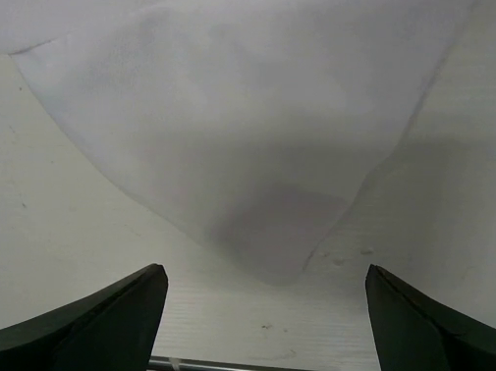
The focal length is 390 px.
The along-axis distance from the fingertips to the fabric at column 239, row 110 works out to 5.6 centimeters.
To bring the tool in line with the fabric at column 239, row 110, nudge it left.
